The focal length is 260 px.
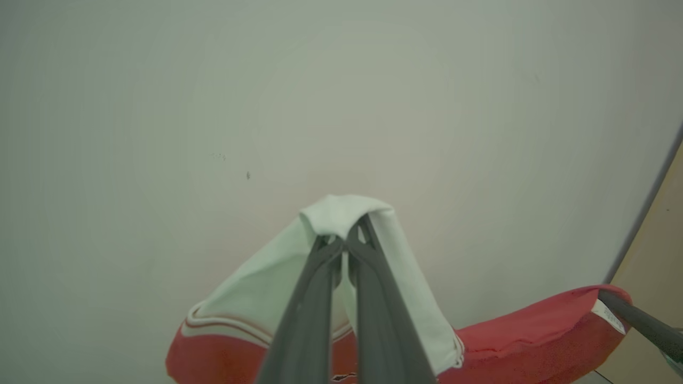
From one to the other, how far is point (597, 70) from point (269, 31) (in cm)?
70.2

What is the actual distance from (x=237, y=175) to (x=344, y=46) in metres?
0.203

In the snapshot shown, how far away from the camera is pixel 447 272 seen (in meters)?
0.526

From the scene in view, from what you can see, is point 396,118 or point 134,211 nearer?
point 134,211

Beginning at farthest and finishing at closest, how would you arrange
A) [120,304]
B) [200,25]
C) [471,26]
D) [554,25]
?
[554,25] > [471,26] > [120,304] > [200,25]

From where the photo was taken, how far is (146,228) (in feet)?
0.917

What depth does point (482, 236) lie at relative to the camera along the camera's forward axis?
542 millimetres

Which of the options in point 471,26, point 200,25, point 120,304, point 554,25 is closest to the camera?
point 200,25

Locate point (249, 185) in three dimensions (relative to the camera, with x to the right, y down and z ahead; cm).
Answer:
(-11.3, -2.2, 31.4)

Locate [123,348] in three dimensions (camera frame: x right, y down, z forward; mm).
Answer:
(-268, 178, 302)

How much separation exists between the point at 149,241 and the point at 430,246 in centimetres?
43.4

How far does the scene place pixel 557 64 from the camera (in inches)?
18.79

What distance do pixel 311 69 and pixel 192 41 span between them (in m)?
0.125

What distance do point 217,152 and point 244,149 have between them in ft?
0.093

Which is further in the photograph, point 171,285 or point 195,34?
point 171,285

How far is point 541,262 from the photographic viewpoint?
693 mm

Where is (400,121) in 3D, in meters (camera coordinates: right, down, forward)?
(0.085, -0.120, 0.377)

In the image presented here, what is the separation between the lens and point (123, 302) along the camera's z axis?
28.9 cm

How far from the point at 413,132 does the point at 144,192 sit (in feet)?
1.166

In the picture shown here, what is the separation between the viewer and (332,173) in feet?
1.168

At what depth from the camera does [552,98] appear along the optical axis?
503 mm

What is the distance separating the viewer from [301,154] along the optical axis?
1.084 ft

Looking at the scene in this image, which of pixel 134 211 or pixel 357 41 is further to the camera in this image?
pixel 357 41
